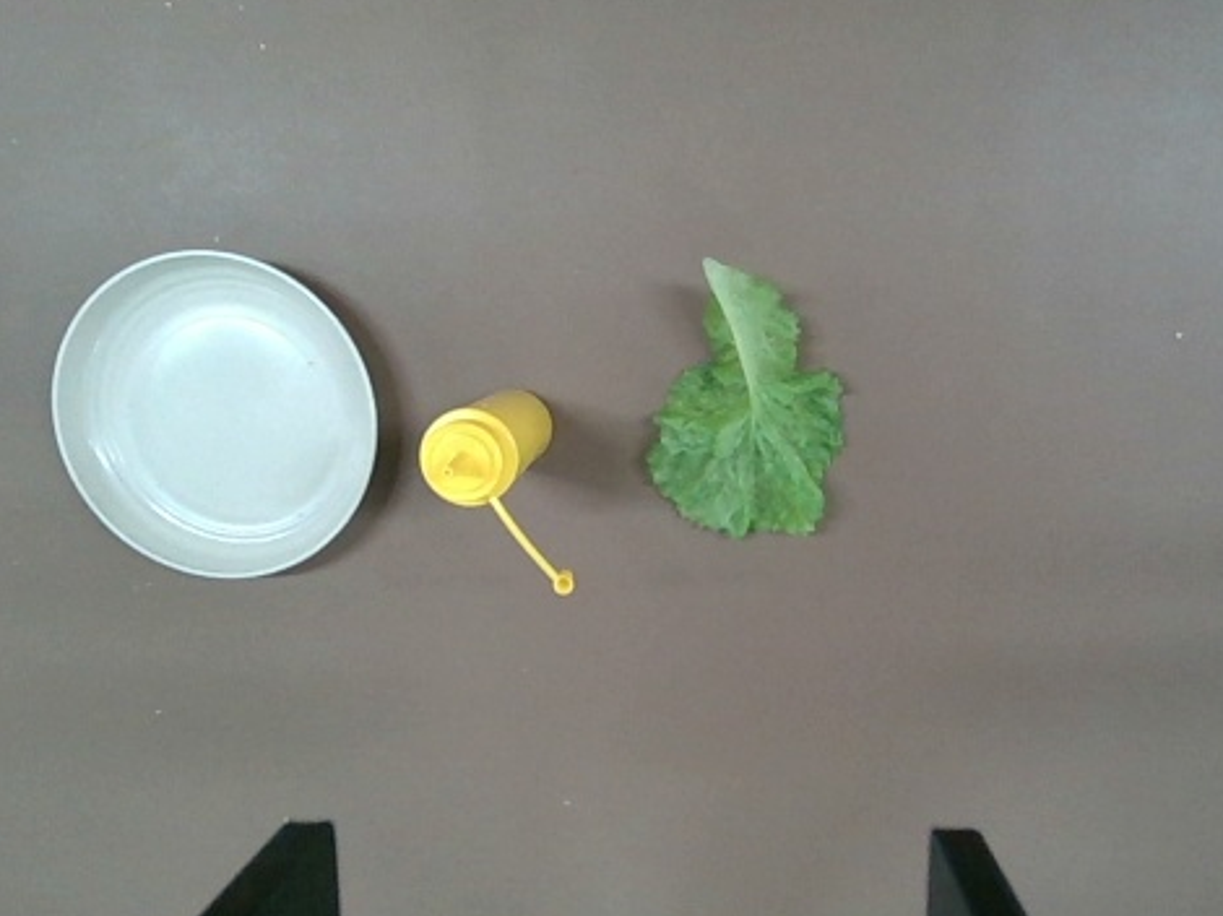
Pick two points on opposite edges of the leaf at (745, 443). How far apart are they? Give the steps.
Actual size ≈ 13.9 cm
Edge pixels: (718, 529), (789, 311)
Apparent size = sqrt((789 - 718)^2 + (529 - 311)^2) = 229 px
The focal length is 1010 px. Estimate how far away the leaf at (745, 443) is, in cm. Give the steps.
Depth = focal length * actual size / apparent size = 1010 * 13.9 / 229 = 61.3 cm
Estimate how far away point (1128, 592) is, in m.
0.635
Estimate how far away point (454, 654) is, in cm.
65.5
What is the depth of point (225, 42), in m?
0.586
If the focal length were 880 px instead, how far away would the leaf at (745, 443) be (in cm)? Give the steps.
Depth = focal length * actual size / apparent size = 880 * 13.9 / 229 = 53.4 cm
